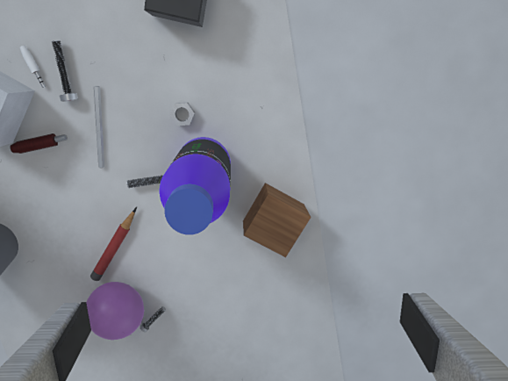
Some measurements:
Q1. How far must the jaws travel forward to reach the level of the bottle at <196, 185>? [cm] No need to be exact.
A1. 16

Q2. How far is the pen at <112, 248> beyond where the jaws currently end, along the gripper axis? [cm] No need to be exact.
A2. 29

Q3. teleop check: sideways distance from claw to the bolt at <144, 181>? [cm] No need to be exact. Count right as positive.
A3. -9

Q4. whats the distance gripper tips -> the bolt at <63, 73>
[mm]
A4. 340

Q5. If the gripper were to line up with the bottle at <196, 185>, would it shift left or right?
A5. left

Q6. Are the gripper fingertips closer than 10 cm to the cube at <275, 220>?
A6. no

